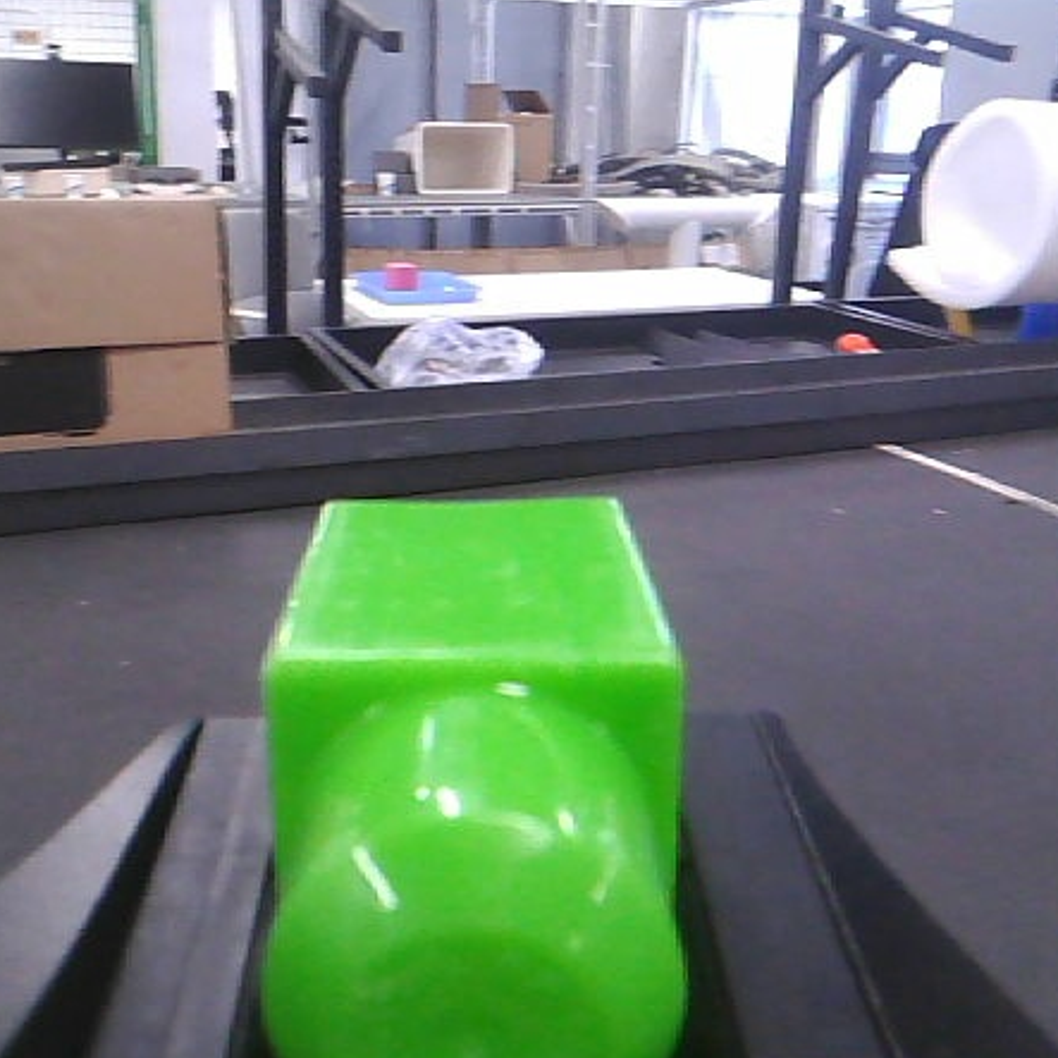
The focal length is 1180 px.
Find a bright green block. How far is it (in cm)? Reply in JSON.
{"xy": [474, 677], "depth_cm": 8.8}
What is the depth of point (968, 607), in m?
0.891
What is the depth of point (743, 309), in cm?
219.5
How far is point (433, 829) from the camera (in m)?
0.080
